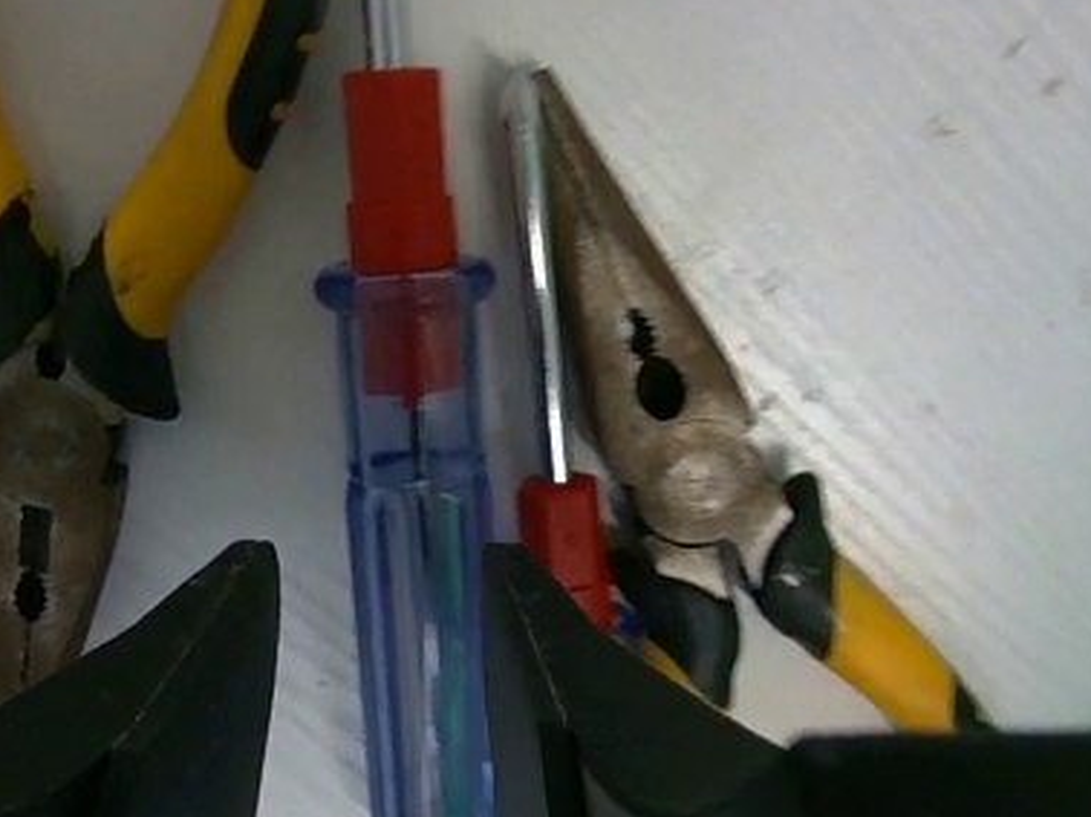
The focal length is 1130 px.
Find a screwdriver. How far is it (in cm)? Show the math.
Position in the image: (408, 295)
Edges: (336, 313), (477, 312)
Size in the image = √((477 - 336)² + (313 - 312)²) = 141 px
True size ≈ 1.9 cm
Depth = focal length · true size / size in the image = 1130 · 1.9 / 141 = 15.2 cm
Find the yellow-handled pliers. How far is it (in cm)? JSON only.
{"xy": [30, 319], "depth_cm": 14.8}
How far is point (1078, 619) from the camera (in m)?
0.18
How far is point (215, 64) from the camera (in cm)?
14.0
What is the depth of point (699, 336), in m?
0.15
